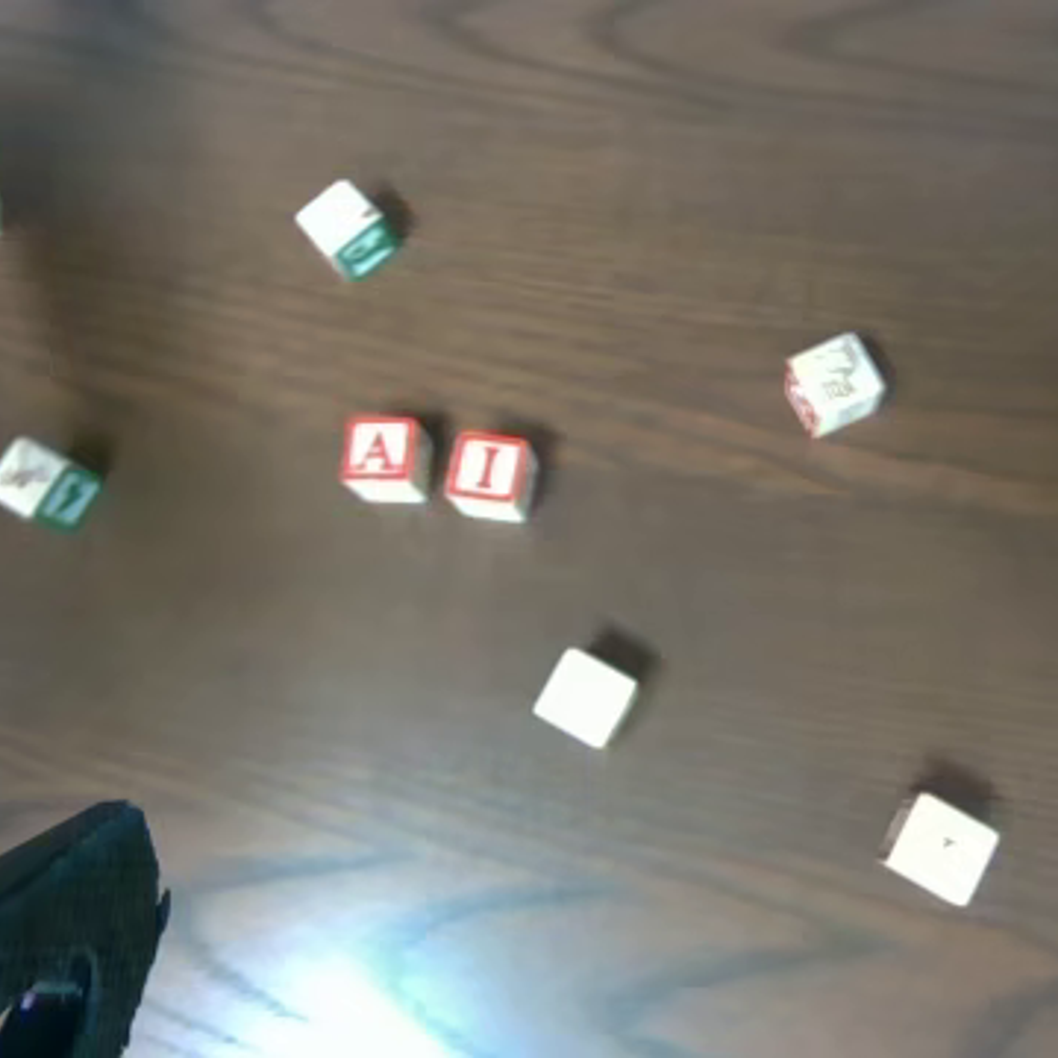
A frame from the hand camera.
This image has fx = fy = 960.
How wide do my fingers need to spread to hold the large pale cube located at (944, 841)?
about 0.04 metres
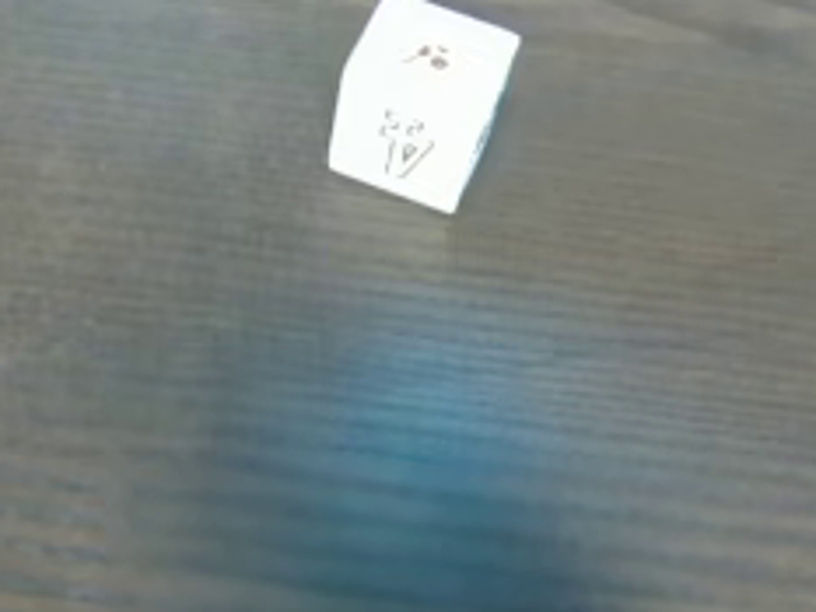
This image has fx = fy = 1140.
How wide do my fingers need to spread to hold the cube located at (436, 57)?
about 0.03 metres
